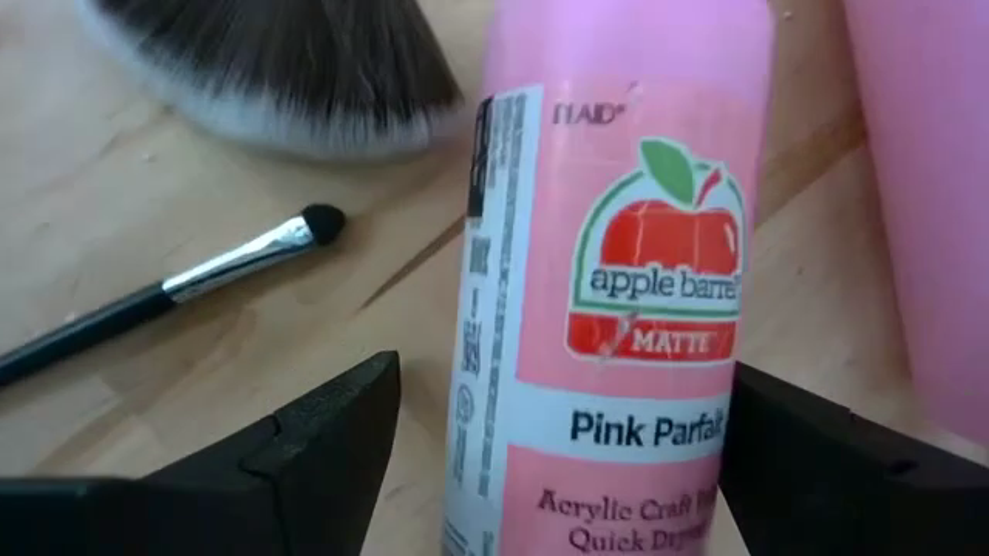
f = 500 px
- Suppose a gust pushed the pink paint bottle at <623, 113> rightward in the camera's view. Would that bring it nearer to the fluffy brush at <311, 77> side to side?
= no
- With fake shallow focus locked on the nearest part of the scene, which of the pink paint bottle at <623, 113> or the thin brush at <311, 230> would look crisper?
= the pink paint bottle
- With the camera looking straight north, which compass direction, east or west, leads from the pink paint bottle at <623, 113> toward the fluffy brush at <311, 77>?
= west
